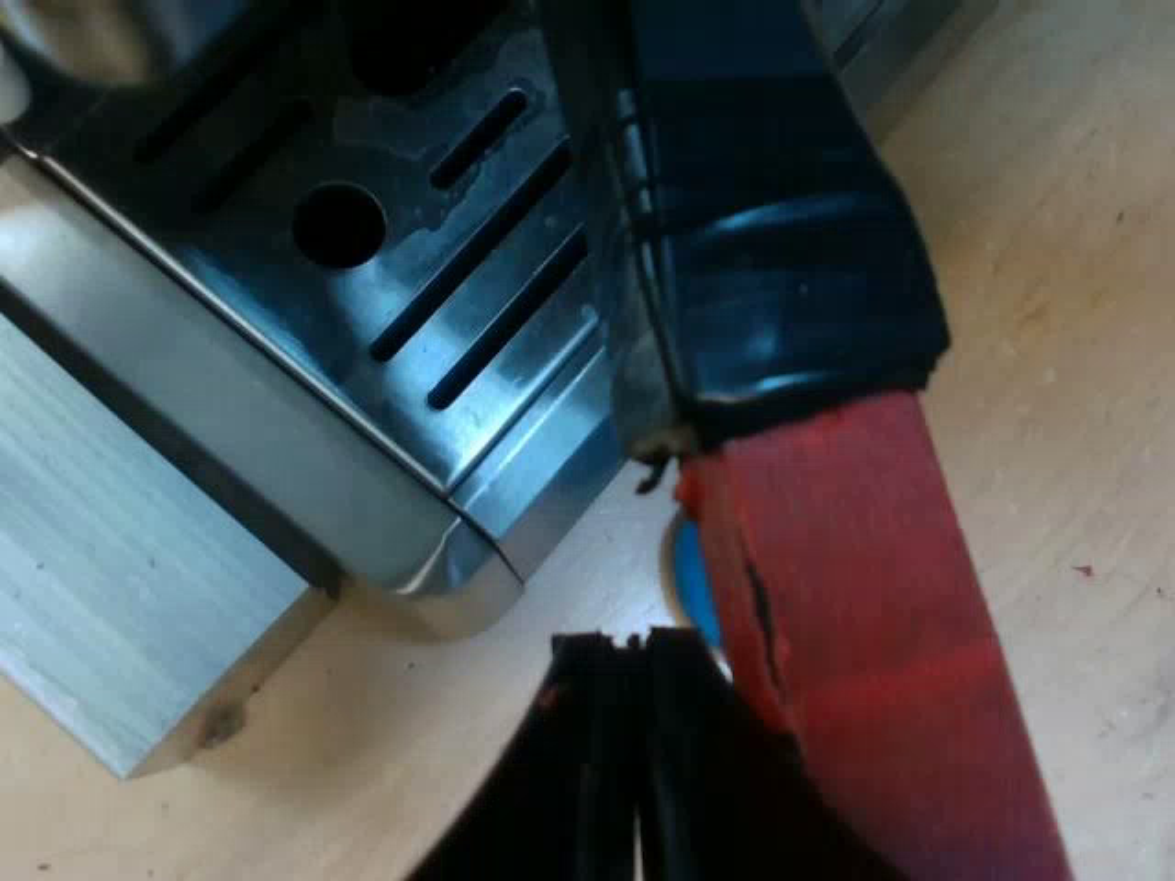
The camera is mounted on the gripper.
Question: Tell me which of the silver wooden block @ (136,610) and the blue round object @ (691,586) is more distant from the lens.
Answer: That would be the blue round object.

